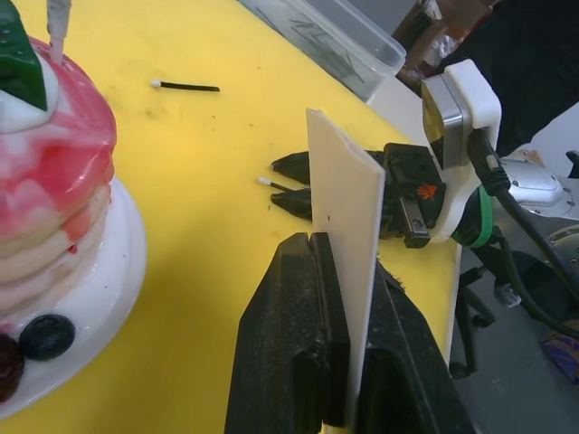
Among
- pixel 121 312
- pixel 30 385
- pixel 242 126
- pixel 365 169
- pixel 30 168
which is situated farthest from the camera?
pixel 242 126

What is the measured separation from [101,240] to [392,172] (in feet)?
0.542

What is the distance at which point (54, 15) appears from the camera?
9.9 cm

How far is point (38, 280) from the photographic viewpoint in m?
0.105

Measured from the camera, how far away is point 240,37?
354 millimetres

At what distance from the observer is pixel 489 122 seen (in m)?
0.165

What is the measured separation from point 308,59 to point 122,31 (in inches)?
8.18

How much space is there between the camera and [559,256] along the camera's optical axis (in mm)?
152

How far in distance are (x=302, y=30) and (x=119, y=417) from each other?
413mm

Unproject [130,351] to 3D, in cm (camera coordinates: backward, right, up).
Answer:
(-13.4, -6.0, -5.1)

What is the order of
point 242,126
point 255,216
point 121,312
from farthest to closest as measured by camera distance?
point 242,126, point 255,216, point 121,312

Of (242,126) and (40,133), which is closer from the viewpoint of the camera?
(40,133)

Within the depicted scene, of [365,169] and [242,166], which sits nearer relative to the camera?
[365,169]

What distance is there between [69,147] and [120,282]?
0.199 feet

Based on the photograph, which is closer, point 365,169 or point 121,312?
point 365,169

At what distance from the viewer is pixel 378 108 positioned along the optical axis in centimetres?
44.8

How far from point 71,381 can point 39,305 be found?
0.093 feet

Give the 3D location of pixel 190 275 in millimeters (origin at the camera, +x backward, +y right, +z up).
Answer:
(-165, -46, -27)

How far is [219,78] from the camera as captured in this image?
283 mm

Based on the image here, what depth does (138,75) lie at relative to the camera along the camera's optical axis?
23.5cm

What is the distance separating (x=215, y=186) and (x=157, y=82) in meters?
0.085

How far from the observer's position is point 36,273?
10.2 cm

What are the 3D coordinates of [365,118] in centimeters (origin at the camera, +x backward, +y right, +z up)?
(-38.3, 8.2, 10.5)
